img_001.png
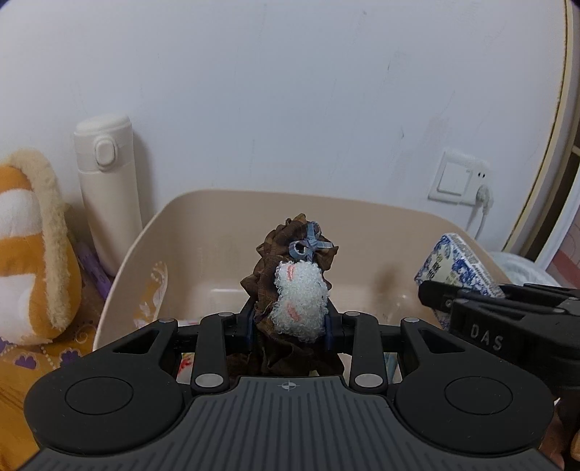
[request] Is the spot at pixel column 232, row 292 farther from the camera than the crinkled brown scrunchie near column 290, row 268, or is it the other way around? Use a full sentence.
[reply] Checking the spot at pixel column 232, row 292 against the crinkled brown scrunchie near column 290, row 268, the farther from the camera turns out to be the spot at pixel column 232, row 292.
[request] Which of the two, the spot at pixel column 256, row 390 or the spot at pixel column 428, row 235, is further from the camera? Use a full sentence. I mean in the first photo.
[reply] When the spot at pixel column 256, row 390 and the spot at pixel column 428, row 235 are compared by camera distance, the farther is the spot at pixel column 428, row 235.
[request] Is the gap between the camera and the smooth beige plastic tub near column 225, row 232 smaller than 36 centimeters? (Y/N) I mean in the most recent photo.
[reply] Y
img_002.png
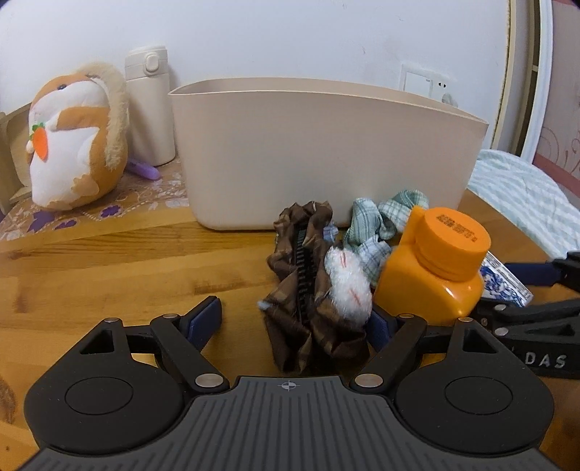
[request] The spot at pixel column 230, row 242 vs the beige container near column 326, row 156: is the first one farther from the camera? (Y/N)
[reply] Y
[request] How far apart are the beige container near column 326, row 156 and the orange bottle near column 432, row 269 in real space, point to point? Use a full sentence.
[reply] The distance separating the beige container near column 326, row 156 and the orange bottle near column 432, row 269 is roughly 10.7 centimeters.
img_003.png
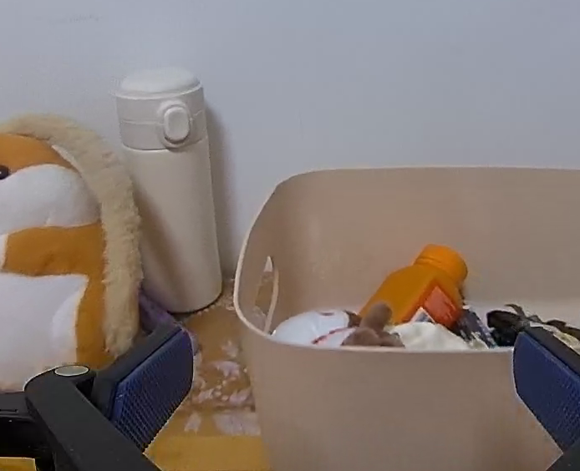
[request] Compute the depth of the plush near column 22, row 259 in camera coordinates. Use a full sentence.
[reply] The distance from the camera to the plush near column 22, row 259 comes out to 34.0 centimeters.
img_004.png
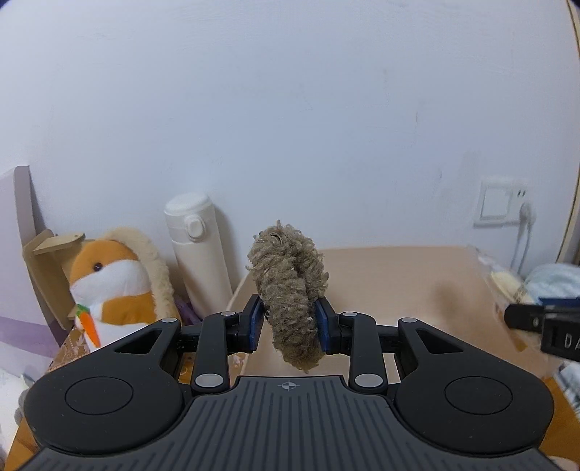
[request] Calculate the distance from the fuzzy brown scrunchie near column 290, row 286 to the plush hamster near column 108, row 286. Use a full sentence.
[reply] A straight line from the fuzzy brown scrunchie near column 290, row 286 to the plush hamster near column 108, row 286 would be 22.1 centimeters long.
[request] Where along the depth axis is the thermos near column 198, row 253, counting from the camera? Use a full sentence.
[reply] In this image, the depth of the thermos near column 198, row 253 is roughly 32.1 centimeters.
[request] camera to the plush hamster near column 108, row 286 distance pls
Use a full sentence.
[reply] In camera coordinates, the plush hamster near column 108, row 286 has a depth of 23.6 centimeters.
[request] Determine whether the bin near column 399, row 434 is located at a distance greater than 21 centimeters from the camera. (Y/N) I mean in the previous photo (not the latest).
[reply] Y
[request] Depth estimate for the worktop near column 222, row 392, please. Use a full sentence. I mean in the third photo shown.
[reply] Relative to the camera, the worktop near column 222, row 392 sits at a depth of 40.3 centimeters.
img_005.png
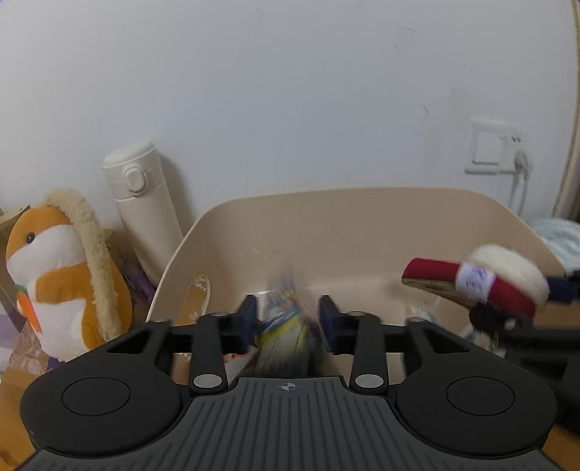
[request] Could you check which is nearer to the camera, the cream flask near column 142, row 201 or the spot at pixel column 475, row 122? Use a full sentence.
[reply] Comparing the cream flask near column 142, row 201 with the spot at pixel column 475, row 122, the nearer to the camera is the cream flask near column 142, row 201.
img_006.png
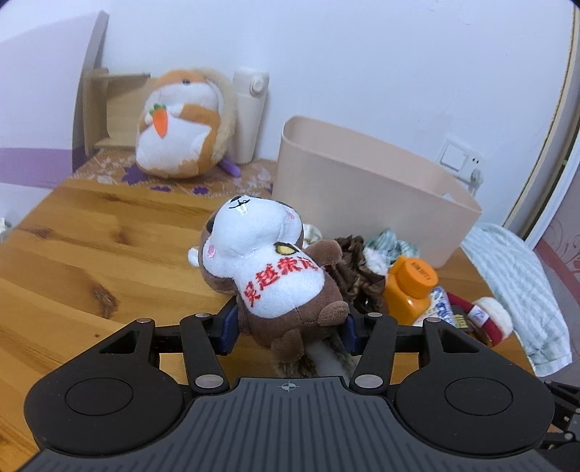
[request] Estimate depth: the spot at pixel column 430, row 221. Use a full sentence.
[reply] The camera is separated from the spot at pixel column 430, row 221 by 29.8 centimeters.
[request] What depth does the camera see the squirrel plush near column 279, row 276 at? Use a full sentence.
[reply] The squirrel plush near column 279, row 276 lies at roughly 11.6 centimeters from the camera.
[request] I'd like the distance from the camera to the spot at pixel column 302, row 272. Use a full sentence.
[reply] The depth of the spot at pixel column 302, row 272 is 11.8 centimeters.
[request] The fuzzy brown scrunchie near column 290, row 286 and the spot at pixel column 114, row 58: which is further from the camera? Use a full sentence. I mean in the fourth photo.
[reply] Comparing how far the fuzzy brown scrunchie near column 290, row 286 and the spot at pixel column 114, row 58 are from the camera, the farther is the spot at pixel column 114, row 58.
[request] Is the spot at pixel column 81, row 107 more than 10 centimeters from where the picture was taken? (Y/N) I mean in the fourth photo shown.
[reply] Y
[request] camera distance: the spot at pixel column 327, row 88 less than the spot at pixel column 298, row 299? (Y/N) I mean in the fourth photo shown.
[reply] N
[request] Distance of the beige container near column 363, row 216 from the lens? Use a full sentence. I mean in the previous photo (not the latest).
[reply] The camera depth at the beige container near column 363, row 216 is 25.1 centimeters.
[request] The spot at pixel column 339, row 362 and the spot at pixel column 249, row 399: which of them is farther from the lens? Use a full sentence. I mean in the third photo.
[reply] Comparing how far the spot at pixel column 339, row 362 and the spot at pixel column 249, row 399 are from the camera, the farther is the spot at pixel column 249, row 399.
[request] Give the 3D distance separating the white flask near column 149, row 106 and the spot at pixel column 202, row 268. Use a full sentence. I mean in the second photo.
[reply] The estimated distance from the spot at pixel column 202, row 268 to the white flask near column 149, row 106 is 26.0 centimeters.
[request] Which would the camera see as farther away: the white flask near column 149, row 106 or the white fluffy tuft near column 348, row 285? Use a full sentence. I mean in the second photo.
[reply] Out of the white flask near column 149, row 106 and the white fluffy tuft near column 348, row 285, the one further from the camera is the white flask.
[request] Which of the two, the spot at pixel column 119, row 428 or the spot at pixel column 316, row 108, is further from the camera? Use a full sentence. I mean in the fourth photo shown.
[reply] Of the spot at pixel column 119, row 428 and the spot at pixel column 316, row 108, the one sitting further away is the spot at pixel column 316, row 108.
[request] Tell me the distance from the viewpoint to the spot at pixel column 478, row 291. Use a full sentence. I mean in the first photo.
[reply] The camera is separated from the spot at pixel column 478, row 291 by 13.4 centimeters.
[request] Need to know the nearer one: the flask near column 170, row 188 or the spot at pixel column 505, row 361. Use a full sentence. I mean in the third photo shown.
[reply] In the comparison between the flask near column 170, row 188 and the spot at pixel column 505, row 361, the closer to the camera is the spot at pixel column 505, row 361.
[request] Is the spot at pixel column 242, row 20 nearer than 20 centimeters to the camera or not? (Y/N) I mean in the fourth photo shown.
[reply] N
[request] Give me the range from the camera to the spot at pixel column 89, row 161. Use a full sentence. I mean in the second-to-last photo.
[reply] The distance from the camera to the spot at pixel column 89, row 161 comes out to 26.4 centimeters.
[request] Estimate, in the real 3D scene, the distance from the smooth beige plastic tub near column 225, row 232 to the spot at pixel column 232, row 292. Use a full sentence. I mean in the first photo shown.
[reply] From the smooth beige plastic tub near column 225, row 232 to the spot at pixel column 232, row 292 it is 7.1 centimeters.
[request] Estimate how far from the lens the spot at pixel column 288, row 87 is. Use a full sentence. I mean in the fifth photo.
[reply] The z-distance from the camera to the spot at pixel column 288, row 87 is 26.2 centimeters.
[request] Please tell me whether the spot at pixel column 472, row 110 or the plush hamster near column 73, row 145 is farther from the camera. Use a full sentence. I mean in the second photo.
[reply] Between the spot at pixel column 472, row 110 and the plush hamster near column 73, row 145, the object deeper in the scene is the spot at pixel column 472, row 110.
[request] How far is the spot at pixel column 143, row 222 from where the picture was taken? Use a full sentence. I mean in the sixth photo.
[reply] Seen from the camera, the spot at pixel column 143, row 222 lies at a depth of 29.9 centimeters.
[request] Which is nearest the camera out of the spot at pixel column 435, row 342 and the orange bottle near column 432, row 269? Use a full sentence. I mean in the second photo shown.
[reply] In the comparison between the spot at pixel column 435, row 342 and the orange bottle near column 432, row 269, the closer to the camera is the spot at pixel column 435, row 342.
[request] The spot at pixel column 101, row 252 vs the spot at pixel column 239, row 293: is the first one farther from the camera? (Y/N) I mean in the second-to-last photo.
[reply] N
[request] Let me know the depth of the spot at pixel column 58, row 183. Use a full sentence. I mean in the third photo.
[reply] The depth of the spot at pixel column 58, row 183 is 36.3 centimeters.
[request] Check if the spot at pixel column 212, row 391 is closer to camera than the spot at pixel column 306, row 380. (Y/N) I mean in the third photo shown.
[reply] N
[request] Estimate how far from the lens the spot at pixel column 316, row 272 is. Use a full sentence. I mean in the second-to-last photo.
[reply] The image puts the spot at pixel column 316, row 272 at a depth of 28.5 centimeters.
